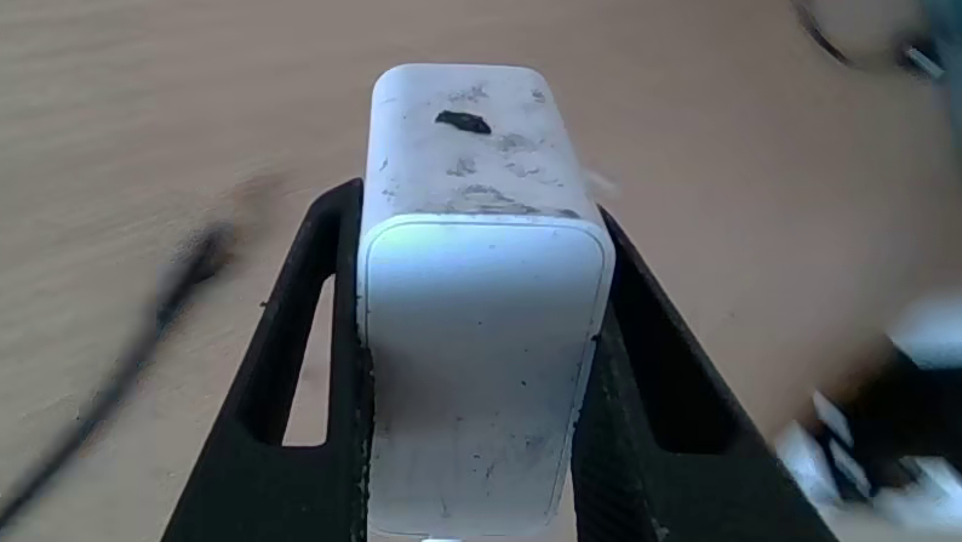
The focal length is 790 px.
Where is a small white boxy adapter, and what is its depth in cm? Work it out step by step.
Pixel: (488, 251)
Opposite edges: (359, 301), (606, 301)
Apparent size = 606 - 359 = 247 px
True size ≈ 3.1 cm
Distance from the camera = focal length · true size / apparent size = 790 · 3.1 / 247 = 9.9 cm
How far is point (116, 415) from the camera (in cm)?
23.0
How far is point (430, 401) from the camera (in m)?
0.107
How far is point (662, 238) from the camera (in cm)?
38.5
